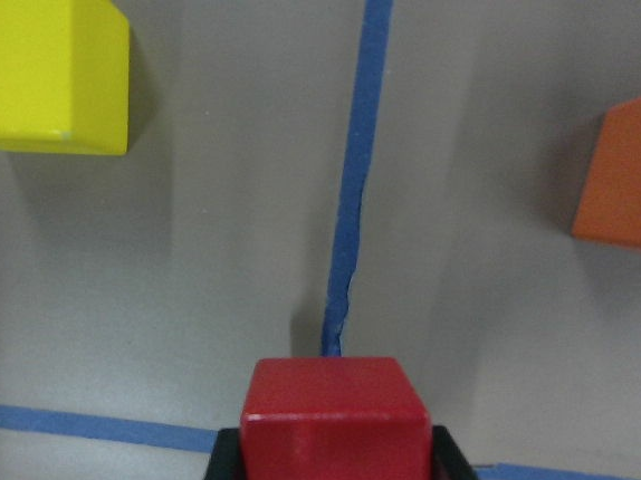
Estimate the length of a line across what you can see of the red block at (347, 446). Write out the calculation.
Physical span ≈ 5.0 cm
Opposite edges: (241, 446), (430, 446)
Span in the image = 430 − 241 = 189 px
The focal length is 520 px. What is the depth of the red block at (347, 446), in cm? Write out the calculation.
Distance from the camera = focal length × physical span ÷ span in the image = 520 × 5.0 ÷ 189 = 13.8 cm
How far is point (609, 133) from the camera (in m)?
0.182
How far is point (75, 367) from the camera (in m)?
0.208
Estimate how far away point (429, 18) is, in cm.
18.6
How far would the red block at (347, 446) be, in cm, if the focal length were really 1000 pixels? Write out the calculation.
Distance from the camera = focal length × physical span ÷ span in the image = 1000 × 5.0 ÷ 189 = 26.5 cm
